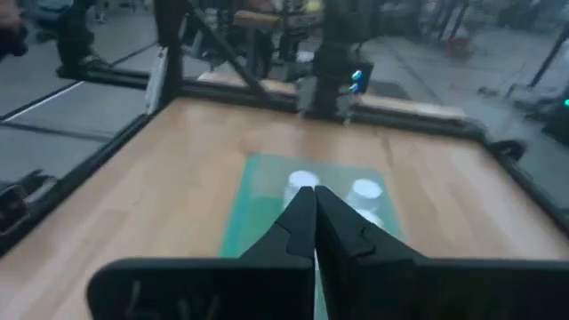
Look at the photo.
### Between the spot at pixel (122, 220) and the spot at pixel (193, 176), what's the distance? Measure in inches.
About 4.6 inches apart.

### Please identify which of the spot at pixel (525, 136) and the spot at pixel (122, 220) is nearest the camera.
The spot at pixel (122, 220), I think.

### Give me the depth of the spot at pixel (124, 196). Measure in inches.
The camera is 15.4 inches from the spot at pixel (124, 196).

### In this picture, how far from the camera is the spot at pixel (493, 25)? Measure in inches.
161.9 inches.

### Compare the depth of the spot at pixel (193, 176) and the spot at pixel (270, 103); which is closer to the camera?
The closer one is the spot at pixel (193, 176).

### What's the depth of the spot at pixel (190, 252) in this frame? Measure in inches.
It's 13.0 inches away.

